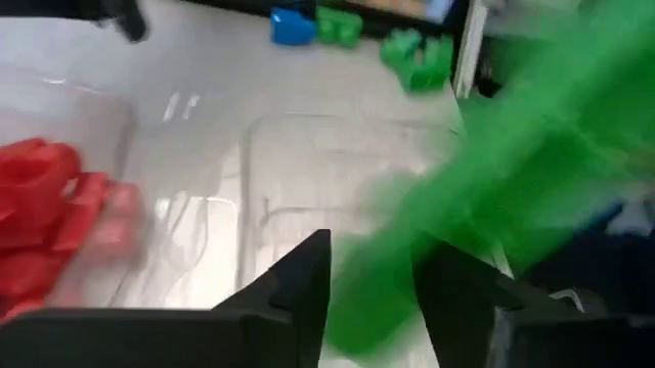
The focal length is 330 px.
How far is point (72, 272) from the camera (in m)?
0.231
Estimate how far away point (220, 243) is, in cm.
27.7
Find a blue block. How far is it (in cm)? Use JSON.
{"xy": [292, 29], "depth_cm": 43.7}
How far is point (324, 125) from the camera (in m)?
0.383
